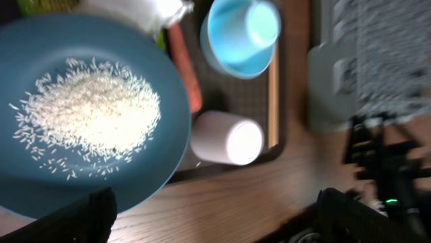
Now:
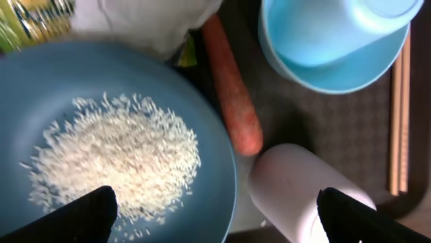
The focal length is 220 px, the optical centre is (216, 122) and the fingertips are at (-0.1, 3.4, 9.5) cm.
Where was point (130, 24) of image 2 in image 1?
[126, 11]
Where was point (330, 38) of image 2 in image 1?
[239, 44]
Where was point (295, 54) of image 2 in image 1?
[221, 52]
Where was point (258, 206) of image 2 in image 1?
[197, 151]
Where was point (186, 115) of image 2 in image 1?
[155, 81]
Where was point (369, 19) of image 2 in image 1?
[258, 37]
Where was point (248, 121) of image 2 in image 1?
[194, 88]
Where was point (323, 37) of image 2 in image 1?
[237, 43]
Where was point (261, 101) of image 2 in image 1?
[200, 81]
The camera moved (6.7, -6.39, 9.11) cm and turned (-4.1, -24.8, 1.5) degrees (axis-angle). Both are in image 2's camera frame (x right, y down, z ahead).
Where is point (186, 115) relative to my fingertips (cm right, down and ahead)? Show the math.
In image 1: (155, 81)
Lens distortion: small
Corrected for the turn = (155, 81) rotated by (4.1, 24.8, -1.5) degrees = (251, 66)
Parallax in x = 251 - 186 = 65 px
Pixels from centre = 251 - 216 = 35 px
Depth = (focal length * move right - pixels from centre * move ahead) / parallax = (220 * 6.7 - 35 * 9.11) / 65 = (1474 - 318.85) / 65 = 1155.15 / 65 = 17.8 cm
Right of the camera = (x - centre x) * depth / focal length = (186 - 216) * 17.8 / 220 = -2.4 cm
Down from the camera = (y - centre y) * depth / focal length = (115 - 122) * 17.8 / 220 = -0.6 cm
Offset = (right, down, depth) - fingertips = (-2.4, -0.6, 17.8) - (-0.1, 3.4, 9.5) = (-2.3, -4.0, 8.3) cm
Between the fingers? no
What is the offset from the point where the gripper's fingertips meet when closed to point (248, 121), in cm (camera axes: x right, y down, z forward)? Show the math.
In image 1: (194, 88)
Lens distortion: small
Corrected for the turn = (194, 88) rotated by (4.1, 24.8, -1.5) degrees = (291, 69)
Parallax in y = 69 - 121 = -52 px
Pixels from centre = 69 - 122 = -53 px
Depth = (focal length * move down - pixels from centre * move ahead) / parallax = (220 * (-6.39) - (-53) * 9.11) / (-52) = (-1405.8 - (-482.83)) / (-52) = -922.97 / (-52) = 17.7 cm
Right of the camera = (x - centre x) * depth / focal length = (248 - 216) * 17.7 / 220 = 2.6 cm
Down from the camera = (y - centre y) * depth / focal length = (121 - 122) * 17.7 / 220 = -0.1 cm
Offset = (right, down, depth) - fingertips = (2.6, -0.1, 17.7) - (-0.1, 3.4, 9.5) = (2.7, -3.5, 8.2) cm
Between the fingers? no
